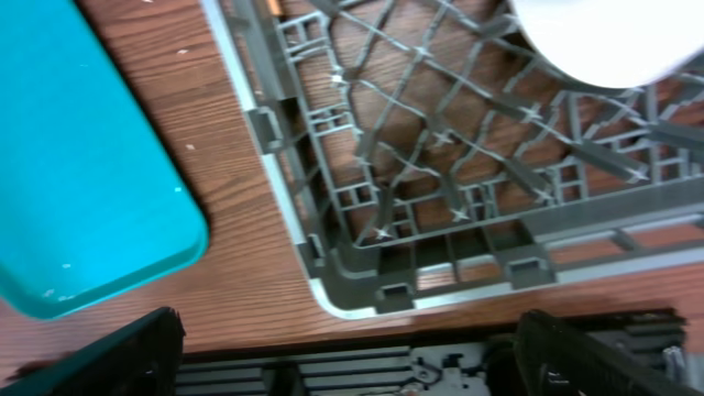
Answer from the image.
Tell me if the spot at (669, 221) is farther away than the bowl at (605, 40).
yes
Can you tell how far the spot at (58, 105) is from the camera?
346 mm
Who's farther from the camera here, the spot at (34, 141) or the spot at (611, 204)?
the spot at (34, 141)
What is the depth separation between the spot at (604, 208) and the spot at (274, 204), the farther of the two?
76 mm
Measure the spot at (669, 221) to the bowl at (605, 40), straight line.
152 mm
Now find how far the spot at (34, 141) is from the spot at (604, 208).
536 mm
